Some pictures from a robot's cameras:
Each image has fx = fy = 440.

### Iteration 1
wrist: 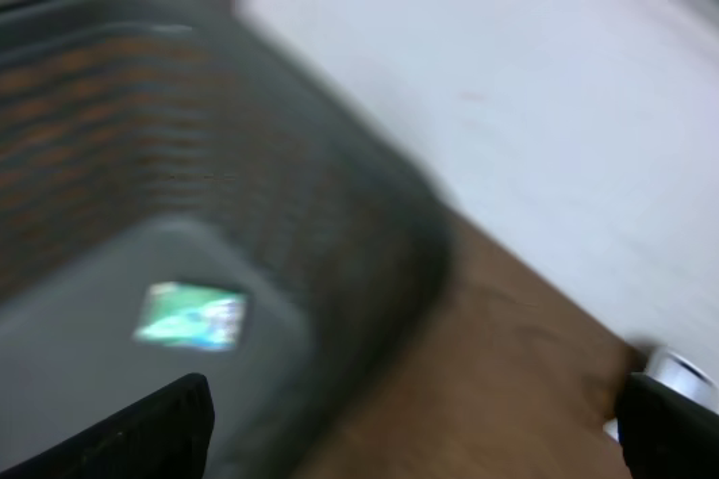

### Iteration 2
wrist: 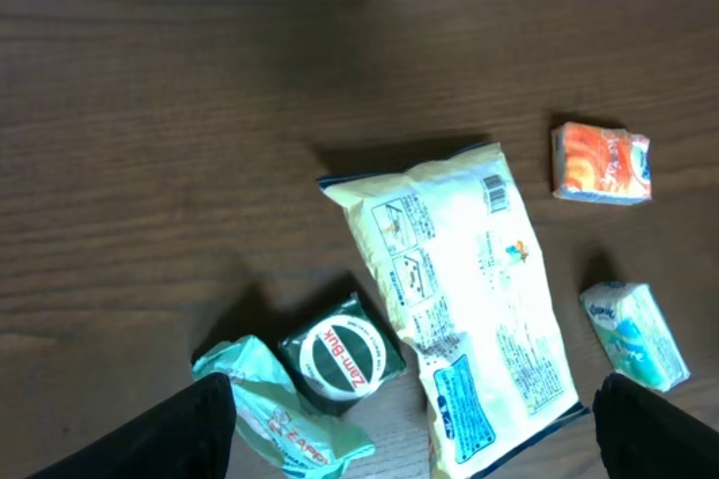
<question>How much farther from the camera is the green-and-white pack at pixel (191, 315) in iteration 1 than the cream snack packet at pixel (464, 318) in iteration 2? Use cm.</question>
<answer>14.1</answer>
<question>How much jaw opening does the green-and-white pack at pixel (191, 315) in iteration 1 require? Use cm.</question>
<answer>6.3</answer>
